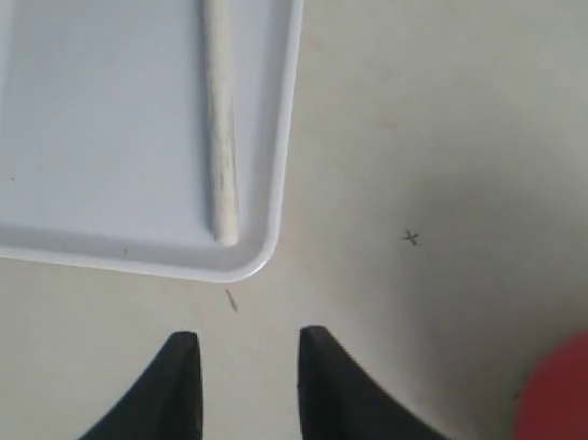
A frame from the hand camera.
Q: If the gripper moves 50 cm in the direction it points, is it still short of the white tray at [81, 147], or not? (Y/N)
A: N
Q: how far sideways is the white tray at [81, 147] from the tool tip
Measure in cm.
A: For the white tray at [81, 147]: 9.5 cm to the left.
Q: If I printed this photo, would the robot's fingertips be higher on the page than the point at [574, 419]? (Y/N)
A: Y.
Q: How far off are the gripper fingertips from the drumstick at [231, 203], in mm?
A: 198 mm from the fingertips.
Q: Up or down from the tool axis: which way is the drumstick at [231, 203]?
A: In the tool frame, pointing straight at the drumstick at [231, 203] requires the gripper to move down.
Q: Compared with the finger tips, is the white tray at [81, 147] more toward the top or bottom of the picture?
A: The white tray at [81, 147] is closer to the top edge than the finger tips.
